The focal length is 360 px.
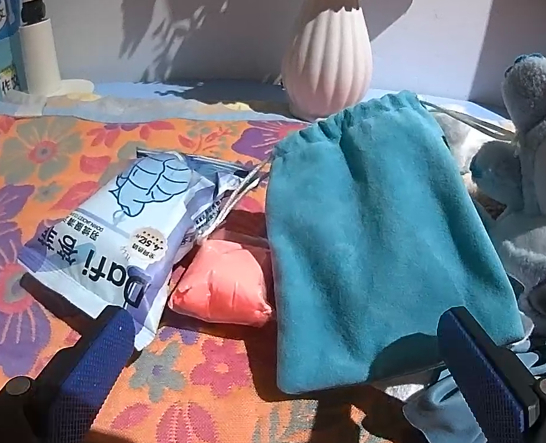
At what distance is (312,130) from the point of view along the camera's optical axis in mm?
175

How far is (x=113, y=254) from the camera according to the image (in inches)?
5.81

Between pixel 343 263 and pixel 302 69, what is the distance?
24.1 centimetres

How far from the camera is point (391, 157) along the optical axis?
14.6 centimetres

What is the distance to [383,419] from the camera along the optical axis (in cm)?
13.5

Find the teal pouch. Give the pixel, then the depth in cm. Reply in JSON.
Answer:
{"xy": [370, 241], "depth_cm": 13.8}

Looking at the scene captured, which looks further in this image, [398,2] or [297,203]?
[398,2]

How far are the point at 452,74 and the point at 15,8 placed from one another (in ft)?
2.137

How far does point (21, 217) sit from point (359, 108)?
0.239 meters

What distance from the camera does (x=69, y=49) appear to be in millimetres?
422

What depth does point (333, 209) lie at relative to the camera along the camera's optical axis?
15.1cm

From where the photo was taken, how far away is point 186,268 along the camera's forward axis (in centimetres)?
16.7

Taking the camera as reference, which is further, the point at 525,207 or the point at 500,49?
the point at 500,49

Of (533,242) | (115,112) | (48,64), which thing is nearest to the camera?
(533,242)

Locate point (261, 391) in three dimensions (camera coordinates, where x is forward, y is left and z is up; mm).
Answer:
(146, 5, -74)

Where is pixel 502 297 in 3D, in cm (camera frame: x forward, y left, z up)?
(11.0, -8.2, -2.9)

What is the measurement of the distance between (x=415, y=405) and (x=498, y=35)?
1.714 ft

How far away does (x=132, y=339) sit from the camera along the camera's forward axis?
108 millimetres

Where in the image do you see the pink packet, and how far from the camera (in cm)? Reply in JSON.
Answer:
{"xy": [223, 282], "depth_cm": 15.2}
